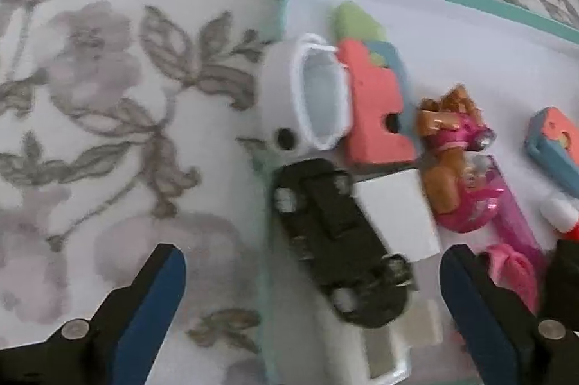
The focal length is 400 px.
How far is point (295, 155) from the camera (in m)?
0.160
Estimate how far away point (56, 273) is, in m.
0.153
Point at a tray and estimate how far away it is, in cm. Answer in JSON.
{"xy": [520, 62], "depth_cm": 25.3}
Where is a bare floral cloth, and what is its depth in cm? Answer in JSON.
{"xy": [38, 7], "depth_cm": 19.2}
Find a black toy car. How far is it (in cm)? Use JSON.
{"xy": [367, 282], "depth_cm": 13.9}
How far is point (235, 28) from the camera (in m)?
0.214
